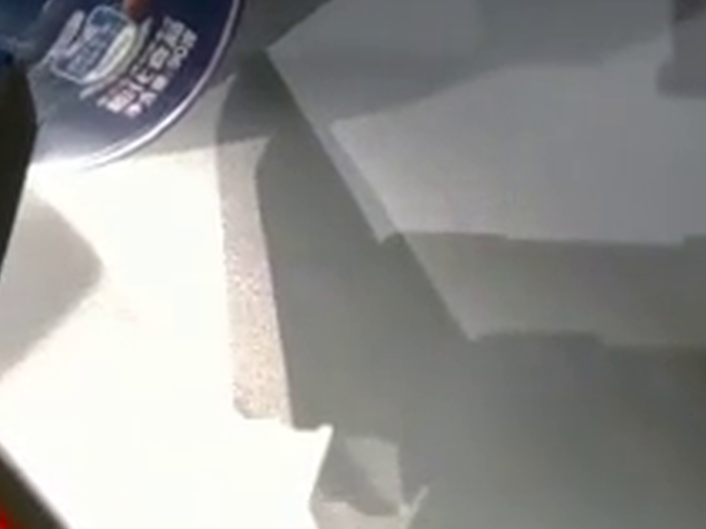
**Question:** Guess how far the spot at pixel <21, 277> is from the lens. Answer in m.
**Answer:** 0.191 m

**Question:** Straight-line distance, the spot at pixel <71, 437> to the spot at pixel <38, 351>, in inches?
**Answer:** 0.6 in

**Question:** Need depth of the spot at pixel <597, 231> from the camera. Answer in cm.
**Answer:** 17.7 cm

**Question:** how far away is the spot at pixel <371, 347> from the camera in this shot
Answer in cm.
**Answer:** 18.2 cm

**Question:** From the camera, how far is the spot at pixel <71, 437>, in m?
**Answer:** 0.189 m

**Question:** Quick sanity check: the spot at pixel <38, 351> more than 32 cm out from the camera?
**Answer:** no

